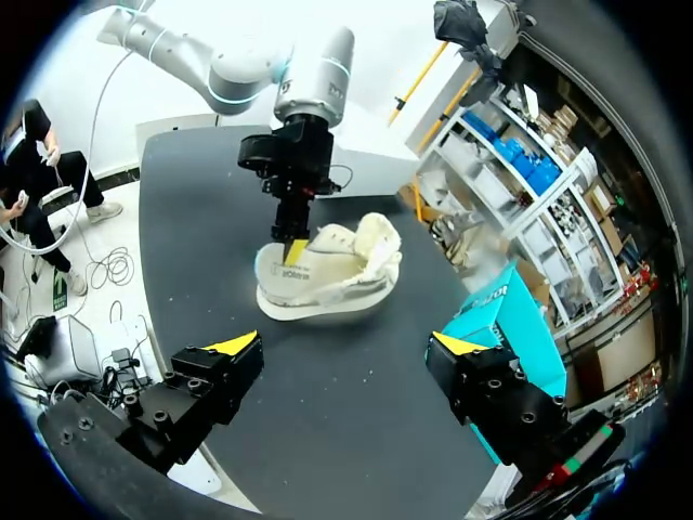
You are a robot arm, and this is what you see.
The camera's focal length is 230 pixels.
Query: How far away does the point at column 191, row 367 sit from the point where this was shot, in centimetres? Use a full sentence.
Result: The point at column 191, row 367 has a depth from the camera of 6.0 centimetres.
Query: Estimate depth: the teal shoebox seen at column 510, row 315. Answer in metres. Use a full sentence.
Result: The estimated depth of the teal shoebox seen at column 510, row 315 from the camera is 0.485 metres.
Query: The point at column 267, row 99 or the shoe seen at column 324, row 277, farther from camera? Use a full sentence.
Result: Of the point at column 267, row 99 and the shoe seen at column 324, row 277, the one farther from the camera is the point at column 267, row 99.
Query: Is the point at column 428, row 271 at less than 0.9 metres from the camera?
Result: yes
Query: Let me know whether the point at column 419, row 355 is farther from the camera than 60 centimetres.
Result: no
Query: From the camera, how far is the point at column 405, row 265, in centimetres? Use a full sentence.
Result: The camera is separated from the point at column 405, row 265 by 52.0 centimetres.
